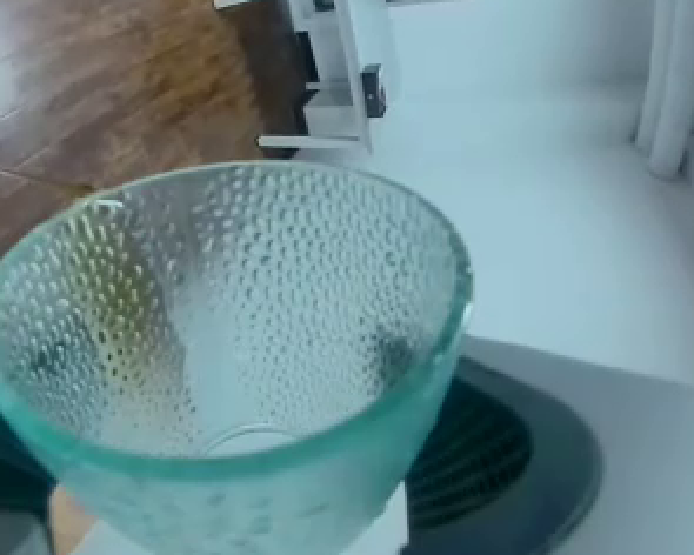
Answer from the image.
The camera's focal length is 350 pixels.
Q1. How far does point (276, 107) lie from the point of view of this shot?
A) 3.8 m
B) 2.2 m
A1. B

Q2. If I'm looking through this camera, how far away is point (158, 52)?
A) 1.2 m
B) 0.7 m
A2. A

Q3. Going by depth from the camera, is point (424, 38) the nearer one relative to point (521, 219)?
A) Yes
B) No
A3. B

